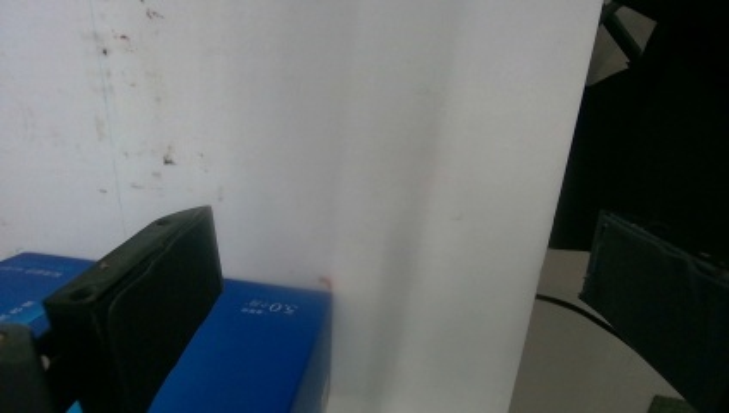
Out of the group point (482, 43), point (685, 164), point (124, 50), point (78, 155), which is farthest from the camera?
point (685, 164)

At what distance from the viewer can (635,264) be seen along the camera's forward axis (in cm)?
7.7

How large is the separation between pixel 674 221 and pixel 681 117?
0.089 m

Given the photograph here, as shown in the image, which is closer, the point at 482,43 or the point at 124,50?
the point at 482,43

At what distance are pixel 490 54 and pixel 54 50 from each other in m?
0.273

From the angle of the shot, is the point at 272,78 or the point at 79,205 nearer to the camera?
the point at 272,78

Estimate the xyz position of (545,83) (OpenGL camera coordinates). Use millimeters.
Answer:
(105, 72, -215)

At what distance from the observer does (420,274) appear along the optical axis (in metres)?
0.258

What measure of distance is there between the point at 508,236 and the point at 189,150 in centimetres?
21.8

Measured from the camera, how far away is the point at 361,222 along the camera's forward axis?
0.251 meters

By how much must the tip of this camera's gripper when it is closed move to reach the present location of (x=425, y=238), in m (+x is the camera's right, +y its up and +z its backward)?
(0.031, -0.014, -0.136)

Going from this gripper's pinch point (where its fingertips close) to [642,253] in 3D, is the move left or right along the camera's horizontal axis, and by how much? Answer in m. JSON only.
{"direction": "right", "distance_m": 0.047}

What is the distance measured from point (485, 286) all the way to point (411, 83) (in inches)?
5.64

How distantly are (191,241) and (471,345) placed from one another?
0.784ft

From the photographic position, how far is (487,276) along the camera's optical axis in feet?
0.831

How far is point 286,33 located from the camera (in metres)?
0.221

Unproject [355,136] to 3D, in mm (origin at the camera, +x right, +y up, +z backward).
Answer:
(-6, 44, -235)

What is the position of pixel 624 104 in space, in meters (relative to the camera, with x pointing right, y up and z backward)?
(0.245, 0.097, -0.348)

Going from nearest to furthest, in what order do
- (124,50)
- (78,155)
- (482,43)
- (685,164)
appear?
(482,43) → (124,50) → (78,155) → (685,164)

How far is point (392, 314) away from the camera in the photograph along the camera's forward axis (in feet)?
0.882

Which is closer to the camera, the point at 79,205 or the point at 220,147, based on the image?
the point at 220,147

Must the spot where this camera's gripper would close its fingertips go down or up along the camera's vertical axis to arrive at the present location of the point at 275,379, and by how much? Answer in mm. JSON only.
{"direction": "down", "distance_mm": 79}

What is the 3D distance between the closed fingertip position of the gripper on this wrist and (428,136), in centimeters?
13.1

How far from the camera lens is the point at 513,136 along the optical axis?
22.6cm

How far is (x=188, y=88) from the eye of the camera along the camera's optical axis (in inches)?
9.30

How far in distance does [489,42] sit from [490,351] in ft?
0.684

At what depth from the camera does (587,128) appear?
1.173 ft
